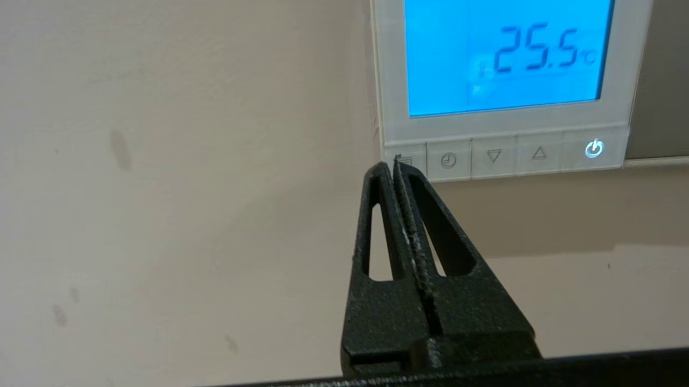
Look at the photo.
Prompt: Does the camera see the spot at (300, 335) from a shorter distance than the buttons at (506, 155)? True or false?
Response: false

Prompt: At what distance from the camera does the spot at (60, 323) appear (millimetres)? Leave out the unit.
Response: 173

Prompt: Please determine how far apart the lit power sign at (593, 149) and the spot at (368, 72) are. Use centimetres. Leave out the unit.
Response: 8.2

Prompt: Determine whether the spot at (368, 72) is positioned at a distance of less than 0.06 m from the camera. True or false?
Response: false

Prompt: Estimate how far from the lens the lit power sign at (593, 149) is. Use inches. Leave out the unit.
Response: 4.6

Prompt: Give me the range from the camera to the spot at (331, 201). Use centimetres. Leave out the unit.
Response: 14.4

